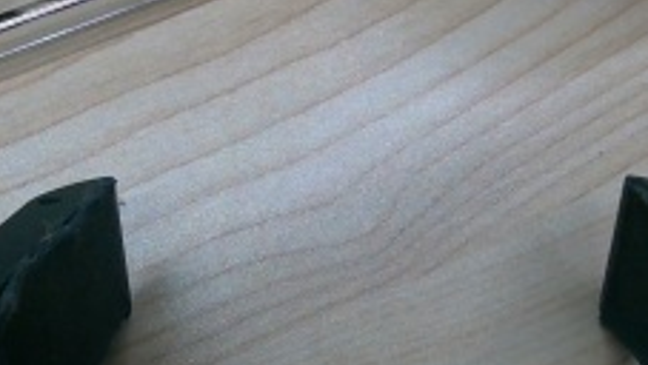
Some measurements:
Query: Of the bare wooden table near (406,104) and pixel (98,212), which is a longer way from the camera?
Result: the bare wooden table near (406,104)
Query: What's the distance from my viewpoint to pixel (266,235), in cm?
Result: Pixel (266,235) sits about 11.0 cm away.
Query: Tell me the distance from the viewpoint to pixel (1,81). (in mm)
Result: Around 125 mm.
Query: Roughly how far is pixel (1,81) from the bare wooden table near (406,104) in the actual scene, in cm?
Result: Around 8.1 cm.
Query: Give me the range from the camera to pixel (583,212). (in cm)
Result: It's about 11.4 cm away.
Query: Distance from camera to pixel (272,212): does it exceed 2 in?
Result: Yes
